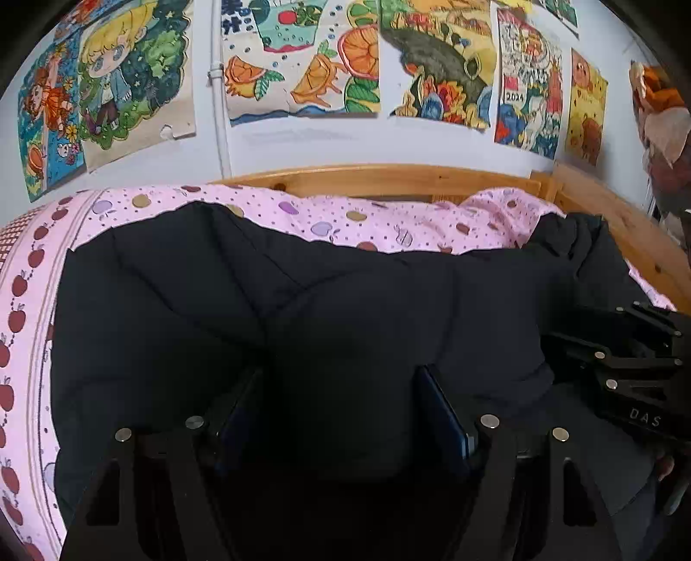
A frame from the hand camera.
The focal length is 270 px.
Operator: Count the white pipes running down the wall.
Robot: There is one white pipe on the wall.
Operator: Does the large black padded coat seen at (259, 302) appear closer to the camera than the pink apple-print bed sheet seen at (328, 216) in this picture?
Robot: yes
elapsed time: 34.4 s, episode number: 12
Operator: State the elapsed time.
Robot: 34.4 s
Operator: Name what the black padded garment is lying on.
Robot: A pink patterned bed sheet
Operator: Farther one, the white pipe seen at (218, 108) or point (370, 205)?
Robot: the white pipe seen at (218, 108)
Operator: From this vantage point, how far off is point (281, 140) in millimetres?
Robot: about 383 mm
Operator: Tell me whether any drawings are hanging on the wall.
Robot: Yes, several colourful drawings are hanging on the wall.
